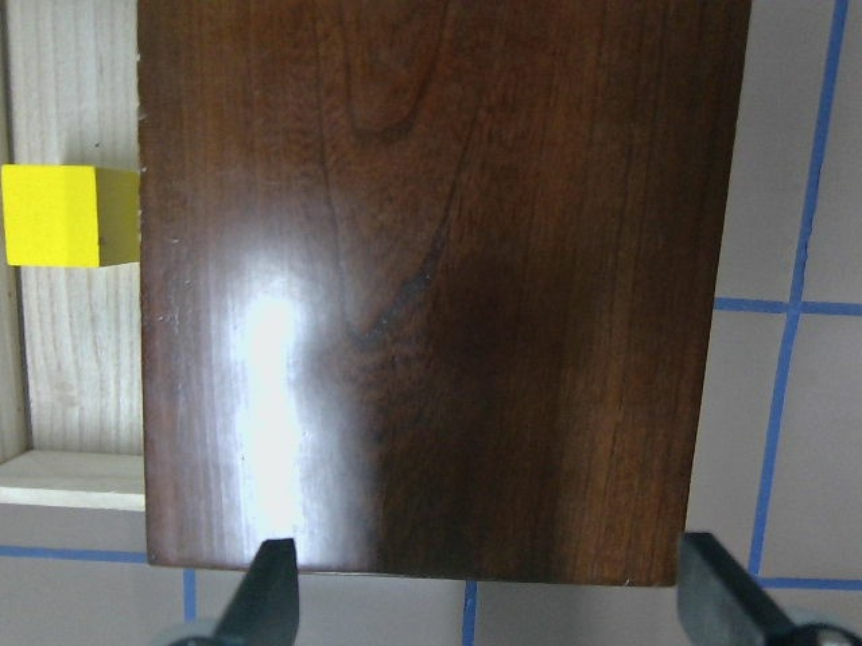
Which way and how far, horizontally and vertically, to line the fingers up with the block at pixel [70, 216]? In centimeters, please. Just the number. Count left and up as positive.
[+19.5, +9.4]
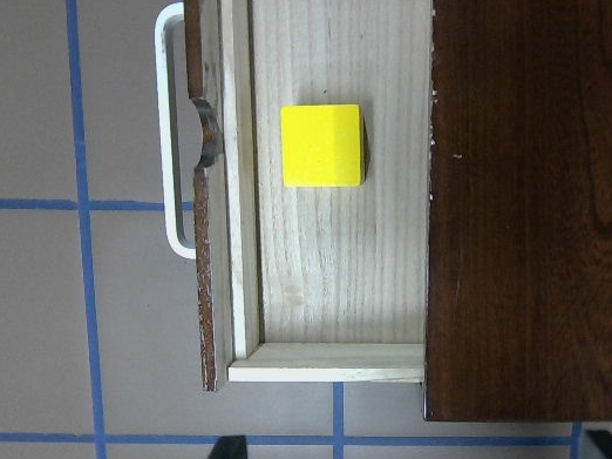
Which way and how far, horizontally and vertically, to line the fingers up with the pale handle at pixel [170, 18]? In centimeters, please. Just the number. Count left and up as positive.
[+14.0, +18.3]
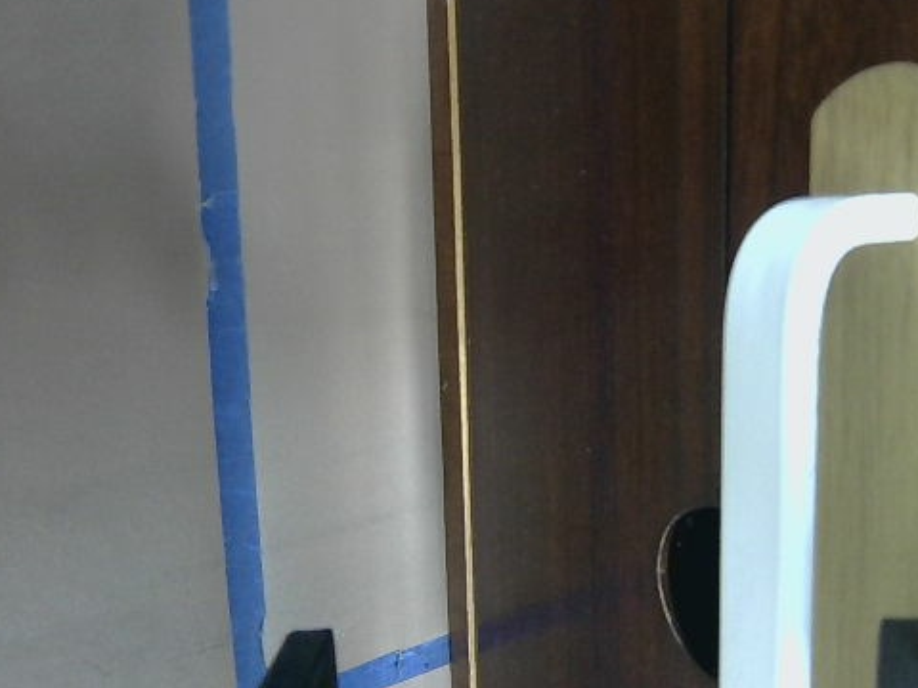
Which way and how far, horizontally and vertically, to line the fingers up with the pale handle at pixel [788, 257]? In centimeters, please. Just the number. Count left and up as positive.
[-2.4, +7.1]
